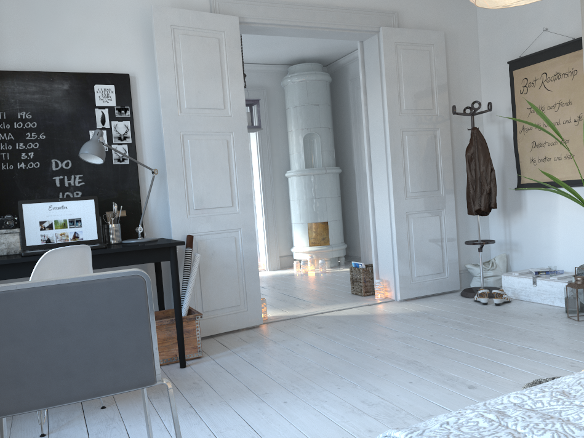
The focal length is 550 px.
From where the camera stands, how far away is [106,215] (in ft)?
11.7

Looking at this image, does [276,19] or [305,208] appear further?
[305,208]

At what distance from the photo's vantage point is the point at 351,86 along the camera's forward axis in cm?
733

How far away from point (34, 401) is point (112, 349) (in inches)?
9.5

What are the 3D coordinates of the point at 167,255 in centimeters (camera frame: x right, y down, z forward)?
(-74, 22, 323)

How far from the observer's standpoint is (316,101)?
7.21m

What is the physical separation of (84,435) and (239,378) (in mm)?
880

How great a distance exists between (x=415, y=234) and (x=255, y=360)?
2084 millimetres

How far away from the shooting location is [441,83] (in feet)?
16.0

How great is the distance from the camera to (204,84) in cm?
393

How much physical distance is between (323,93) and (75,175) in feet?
14.1

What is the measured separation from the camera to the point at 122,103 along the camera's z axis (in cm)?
377

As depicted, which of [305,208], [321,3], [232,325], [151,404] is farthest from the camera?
[305,208]

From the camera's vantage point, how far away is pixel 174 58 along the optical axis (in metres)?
3.81

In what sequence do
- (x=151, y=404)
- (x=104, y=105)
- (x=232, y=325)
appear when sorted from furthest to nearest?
1. (x=232, y=325)
2. (x=104, y=105)
3. (x=151, y=404)

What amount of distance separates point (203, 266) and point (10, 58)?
1.85m

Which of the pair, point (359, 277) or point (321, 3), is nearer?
point (321, 3)

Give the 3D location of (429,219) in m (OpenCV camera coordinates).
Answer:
(1.21, 0.00, 4.83)

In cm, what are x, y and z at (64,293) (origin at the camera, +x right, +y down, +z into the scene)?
(-60, 20, 145)

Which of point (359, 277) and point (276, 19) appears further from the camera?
point (359, 277)

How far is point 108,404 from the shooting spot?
2731 millimetres

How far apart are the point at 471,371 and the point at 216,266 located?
1.93 m

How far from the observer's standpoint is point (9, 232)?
3189 millimetres
